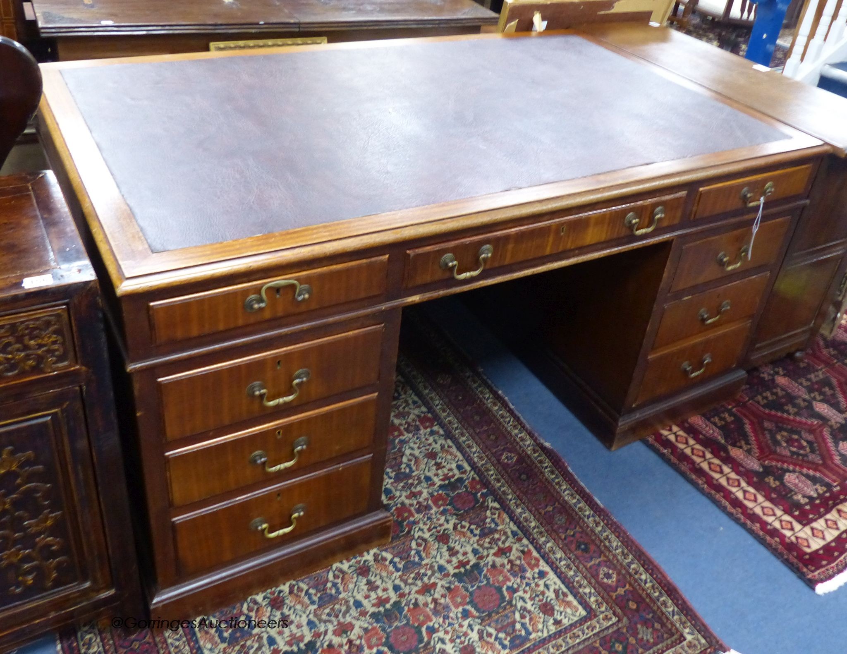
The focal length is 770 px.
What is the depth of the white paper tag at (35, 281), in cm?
108.5
